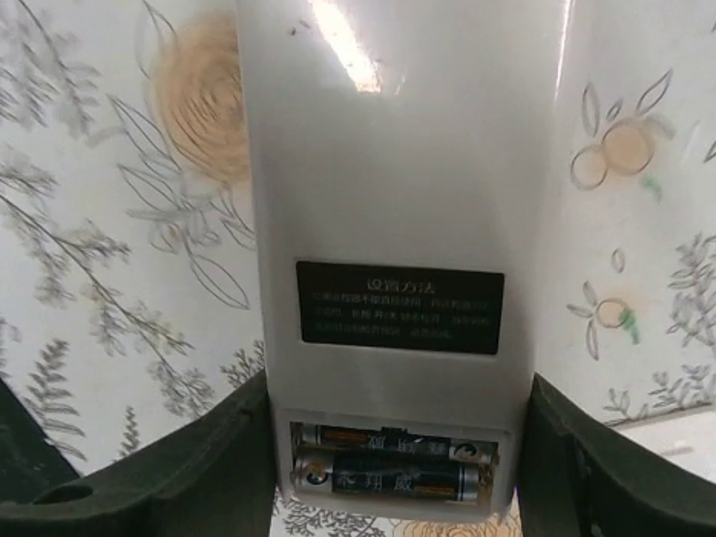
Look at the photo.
Is point (200, 132) less than 71 millimeters from the camera? Answer: No
From the camera, how far is point (417, 513)? Answer: About 129 millimeters
Find out if point (45, 189) is farther than 100 millimeters from the camera Answer: Yes
